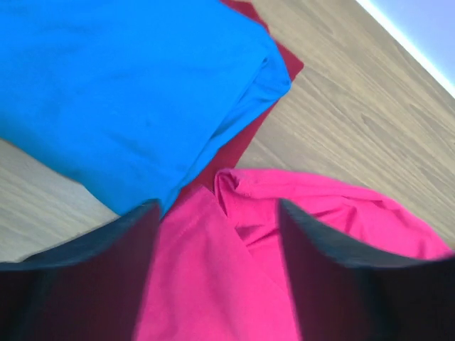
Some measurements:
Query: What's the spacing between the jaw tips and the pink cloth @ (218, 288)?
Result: 13.8 cm
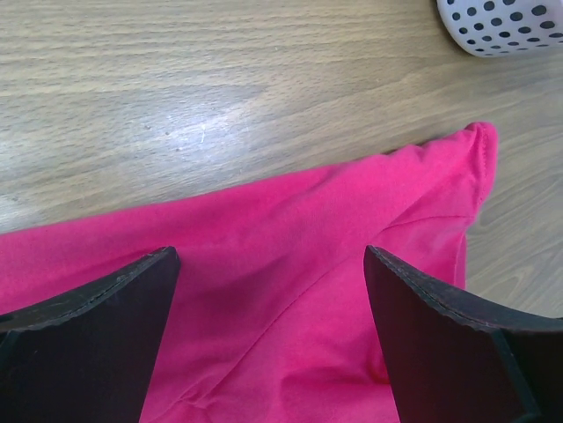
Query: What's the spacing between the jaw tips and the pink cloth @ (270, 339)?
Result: 5.1 cm
